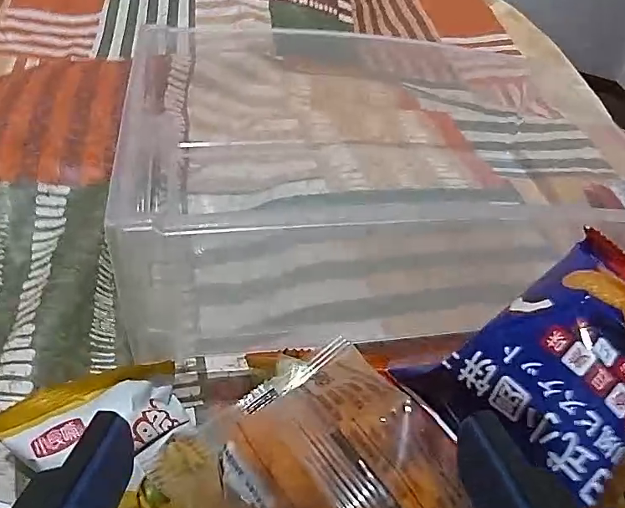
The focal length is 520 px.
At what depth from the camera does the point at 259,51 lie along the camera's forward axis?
0.841 feet

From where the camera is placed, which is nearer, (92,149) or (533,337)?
(533,337)

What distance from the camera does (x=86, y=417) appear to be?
5.74 inches

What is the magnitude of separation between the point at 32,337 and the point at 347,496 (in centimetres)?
14.0

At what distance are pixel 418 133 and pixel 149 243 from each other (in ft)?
0.82

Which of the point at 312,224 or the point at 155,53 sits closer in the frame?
the point at 312,224

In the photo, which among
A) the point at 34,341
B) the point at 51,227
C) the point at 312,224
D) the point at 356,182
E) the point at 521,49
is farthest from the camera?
the point at 521,49

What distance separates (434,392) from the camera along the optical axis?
147 millimetres

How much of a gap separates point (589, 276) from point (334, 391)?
3.39 inches

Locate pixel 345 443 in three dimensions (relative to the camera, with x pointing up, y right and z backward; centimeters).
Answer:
(-4.2, 0.7, -10.9)

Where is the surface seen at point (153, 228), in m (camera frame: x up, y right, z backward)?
(0.007, -0.044, -0.137)

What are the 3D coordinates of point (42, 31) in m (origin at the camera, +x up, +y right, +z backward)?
(0.243, -0.286, -0.459)

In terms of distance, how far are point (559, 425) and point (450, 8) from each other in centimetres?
67.2

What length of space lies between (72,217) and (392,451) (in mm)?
195

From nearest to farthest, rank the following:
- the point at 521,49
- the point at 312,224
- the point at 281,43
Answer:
1. the point at 312,224
2. the point at 281,43
3. the point at 521,49

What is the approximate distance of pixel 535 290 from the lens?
147 millimetres

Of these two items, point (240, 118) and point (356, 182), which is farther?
point (240, 118)

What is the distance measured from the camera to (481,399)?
13.3 cm

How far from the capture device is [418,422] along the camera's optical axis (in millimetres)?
112

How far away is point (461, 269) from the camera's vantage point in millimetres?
184

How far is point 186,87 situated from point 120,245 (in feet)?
0.79

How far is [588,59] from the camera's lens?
78.95 inches

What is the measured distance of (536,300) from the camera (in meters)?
0.14
